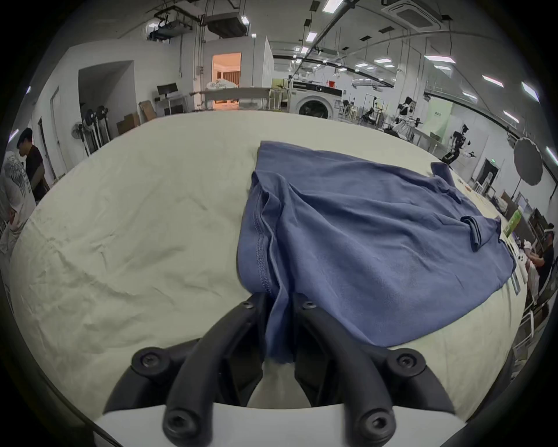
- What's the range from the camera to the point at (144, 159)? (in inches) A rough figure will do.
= 10
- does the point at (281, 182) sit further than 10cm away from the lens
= yes
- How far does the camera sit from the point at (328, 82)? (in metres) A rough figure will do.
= 1.48
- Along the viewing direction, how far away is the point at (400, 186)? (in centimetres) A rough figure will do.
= 24
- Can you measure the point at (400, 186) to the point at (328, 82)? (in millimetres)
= 2118
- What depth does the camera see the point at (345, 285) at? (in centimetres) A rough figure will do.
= 14
